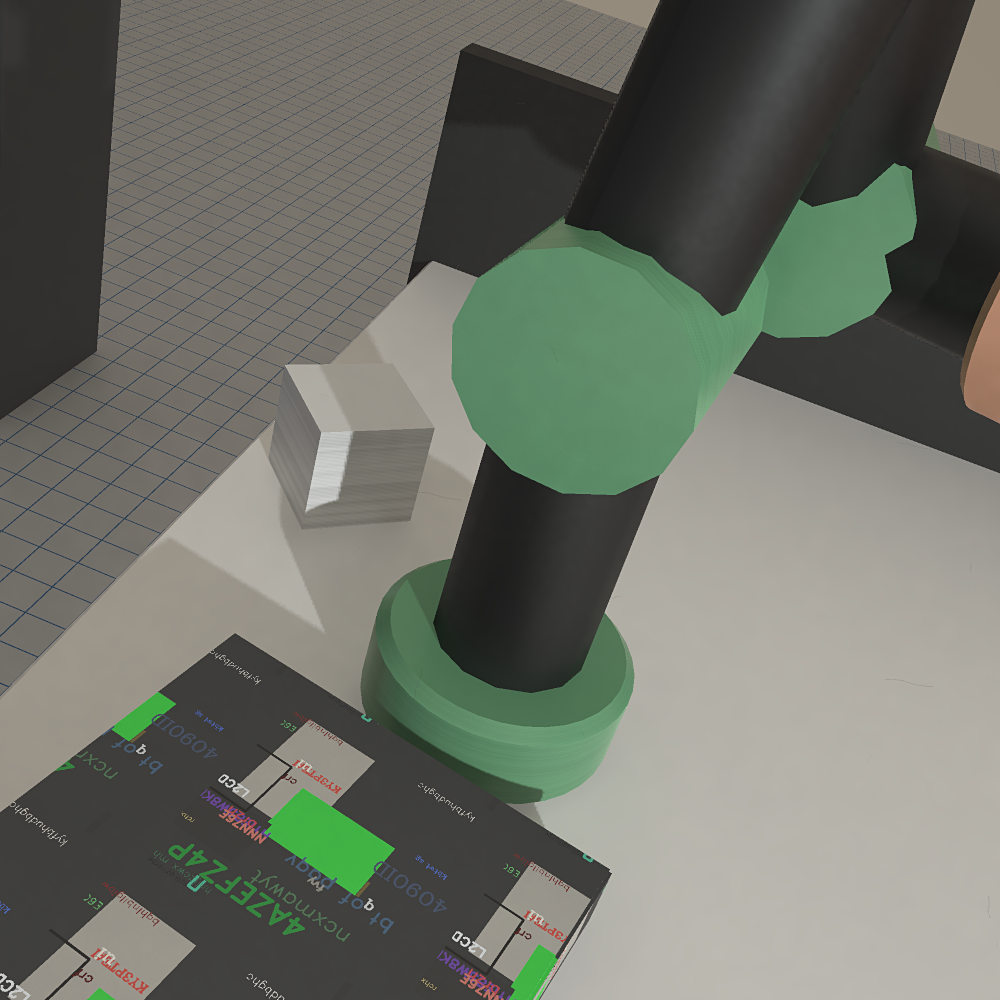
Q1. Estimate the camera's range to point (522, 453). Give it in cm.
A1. roughly 32.0 cm

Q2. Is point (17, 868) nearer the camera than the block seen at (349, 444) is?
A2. yes

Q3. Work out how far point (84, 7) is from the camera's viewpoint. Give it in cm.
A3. roughly 145.2 cm

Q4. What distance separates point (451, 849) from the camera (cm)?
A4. roughly 33.7 cm

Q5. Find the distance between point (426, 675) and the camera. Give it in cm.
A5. roughly 37.3 cm

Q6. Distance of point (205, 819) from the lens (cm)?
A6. roughly 32.5 cm

